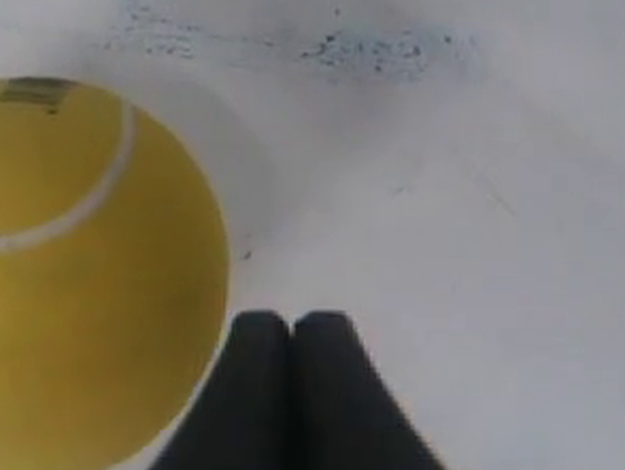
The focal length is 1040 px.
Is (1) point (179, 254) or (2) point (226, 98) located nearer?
(1) point (179, 254)

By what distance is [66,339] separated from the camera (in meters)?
0.135

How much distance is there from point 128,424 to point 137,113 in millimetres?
44

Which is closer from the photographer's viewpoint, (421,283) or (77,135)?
(77,135)

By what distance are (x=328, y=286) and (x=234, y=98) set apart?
0.131ft

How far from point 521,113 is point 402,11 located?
0.032 m

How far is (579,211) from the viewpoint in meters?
0.215

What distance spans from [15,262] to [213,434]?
0.171ft

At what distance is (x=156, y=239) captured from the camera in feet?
0.469

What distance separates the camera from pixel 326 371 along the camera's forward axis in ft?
0.333

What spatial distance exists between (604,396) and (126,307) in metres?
0.110

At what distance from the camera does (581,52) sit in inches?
8.73

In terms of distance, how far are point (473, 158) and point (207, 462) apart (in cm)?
13.5

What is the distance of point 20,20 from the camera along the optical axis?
0.192 metres

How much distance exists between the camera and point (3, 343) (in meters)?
0.133

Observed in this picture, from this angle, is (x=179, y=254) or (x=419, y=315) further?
(x=419, y=315)

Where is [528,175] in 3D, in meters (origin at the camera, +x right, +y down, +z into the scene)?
(0.044, -0.012, 0.213)

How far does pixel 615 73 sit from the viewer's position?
0.731ft

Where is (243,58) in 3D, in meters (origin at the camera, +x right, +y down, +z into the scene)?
(-0.013, -0.034, 0.202)

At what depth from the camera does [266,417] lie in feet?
0.306

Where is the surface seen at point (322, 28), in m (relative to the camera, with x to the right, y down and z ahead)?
(0.002, -0.041, 0.207)
